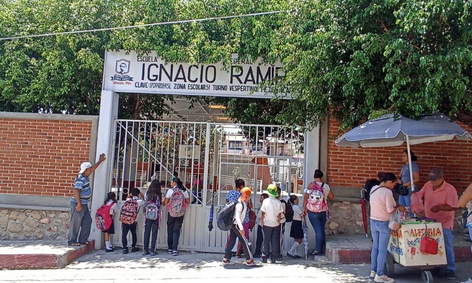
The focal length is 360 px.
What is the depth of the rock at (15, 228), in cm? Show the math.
Endpoints: (7, 227), (23, 228)
True size: about 31.8 cm
Size in the image = sqrt((23 - 7)^2 + (228 - 227)^2) = 16 px
Distance = focal length * true size / size in the image = 360 * 31.8 / 16 = 715.5 cm
